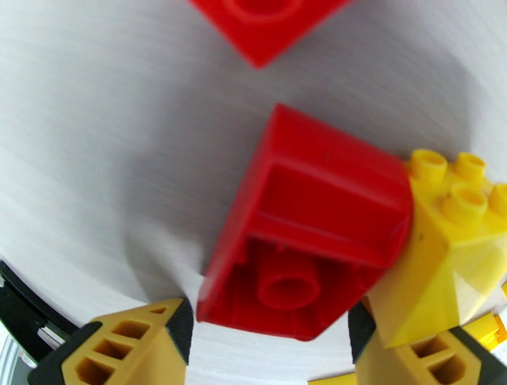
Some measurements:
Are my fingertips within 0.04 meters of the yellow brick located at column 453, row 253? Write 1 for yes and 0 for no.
0

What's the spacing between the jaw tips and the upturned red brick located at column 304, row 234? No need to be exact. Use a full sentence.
The separation between the fingertips and the upturned red brick located at column 304, row 234 measures 0.06 meters.

